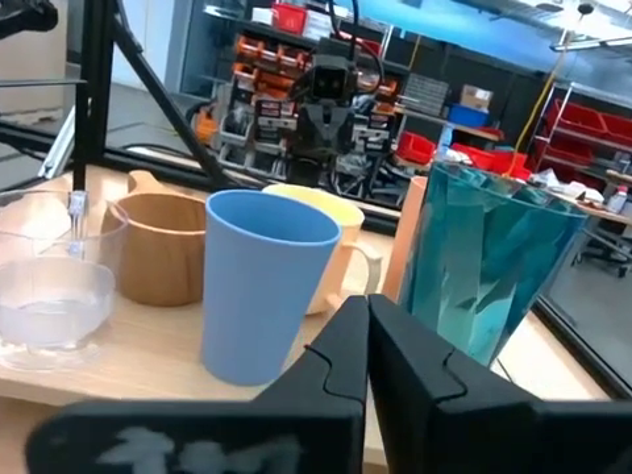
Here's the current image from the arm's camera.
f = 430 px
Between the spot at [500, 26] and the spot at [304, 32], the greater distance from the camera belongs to the spot at [500, 26].
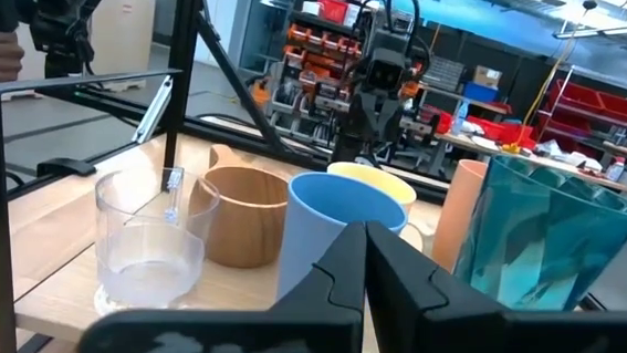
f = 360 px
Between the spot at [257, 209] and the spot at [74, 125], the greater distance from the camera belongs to the spot at [74, 125].
